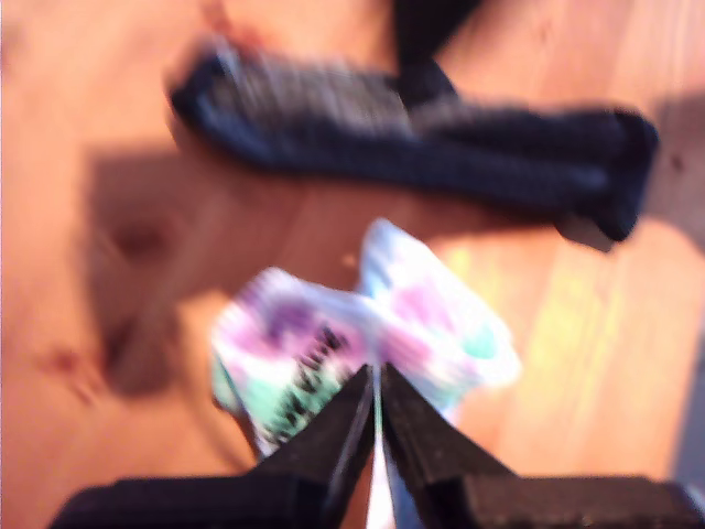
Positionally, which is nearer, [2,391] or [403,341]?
[403,341]

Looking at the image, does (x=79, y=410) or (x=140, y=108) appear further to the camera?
(x=140, y=108)

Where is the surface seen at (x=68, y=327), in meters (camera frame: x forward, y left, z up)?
(0.243, 0.143, -0.026)

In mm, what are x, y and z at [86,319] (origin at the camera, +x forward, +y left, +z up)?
(245, 136, -22)

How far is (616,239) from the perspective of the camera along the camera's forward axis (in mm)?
275

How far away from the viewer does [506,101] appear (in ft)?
1.00

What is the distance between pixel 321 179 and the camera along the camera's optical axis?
27.9 centimetres

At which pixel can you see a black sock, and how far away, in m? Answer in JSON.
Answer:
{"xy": [419, 143], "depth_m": 0.278}

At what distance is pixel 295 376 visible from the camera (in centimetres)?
20.6

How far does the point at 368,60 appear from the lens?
304mm

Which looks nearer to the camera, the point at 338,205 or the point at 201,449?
the point at 201,449

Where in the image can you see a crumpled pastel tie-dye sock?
[364, 331]

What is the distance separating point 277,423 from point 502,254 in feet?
0.50

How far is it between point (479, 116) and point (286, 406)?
185 millimetres

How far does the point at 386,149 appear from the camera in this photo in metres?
0.28

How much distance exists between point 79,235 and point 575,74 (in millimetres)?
305

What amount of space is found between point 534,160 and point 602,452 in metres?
0.15

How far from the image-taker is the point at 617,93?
1.039 ft

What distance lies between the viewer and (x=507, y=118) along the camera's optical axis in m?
0.27
